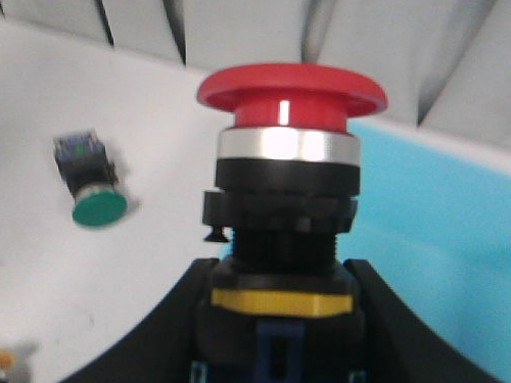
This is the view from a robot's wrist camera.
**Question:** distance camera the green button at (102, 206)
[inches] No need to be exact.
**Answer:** ~14 in

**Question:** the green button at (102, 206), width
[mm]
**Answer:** ~36 mm

